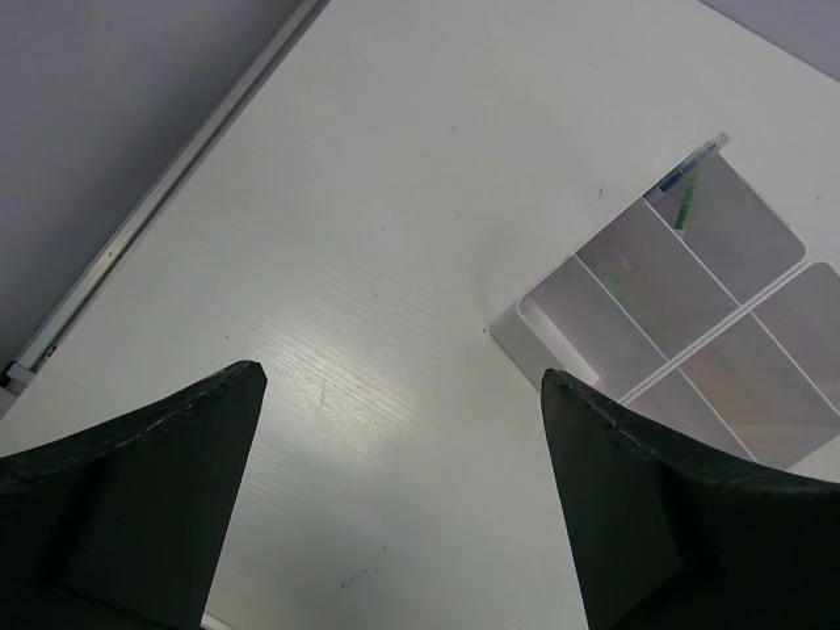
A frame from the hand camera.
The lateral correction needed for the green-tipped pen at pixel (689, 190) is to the right.
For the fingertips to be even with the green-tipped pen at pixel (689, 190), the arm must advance 20 cm.
